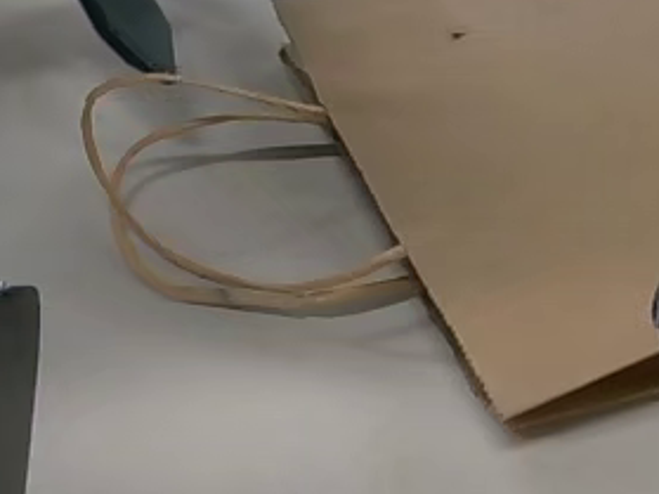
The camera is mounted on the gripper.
Which of the spot at pixel <468, 424> and the spot at pixel <473, 114> is at the front, depth-wise?
The spot at pixel <468, 424> is closer.
nearer the camera? the spot at pixel <563, 405> or the spot at pixel <381, 197>
That would be the spot at pixel <563, 405>.
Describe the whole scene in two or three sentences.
A brown paper bag lies on a pale, plain surface, with its looped handles stretching out to the left. A dark pointed tip reaches in from the top left near one of the handles, and another dark shape is at the lower left edge.
Estimate the camera's range to the bag at <636, 121>. (in inches)
Looks like 11.4 in.
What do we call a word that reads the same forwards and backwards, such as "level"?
A word that reads the same in both directions is called a palindrome.
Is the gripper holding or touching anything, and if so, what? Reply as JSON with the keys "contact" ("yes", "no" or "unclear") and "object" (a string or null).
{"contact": "unclear", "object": "possibly a looped handle, which meets the tip of the dark finger at the top left"}
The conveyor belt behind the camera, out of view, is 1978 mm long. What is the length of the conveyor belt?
1978 mm
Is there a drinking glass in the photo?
No, there isn't.
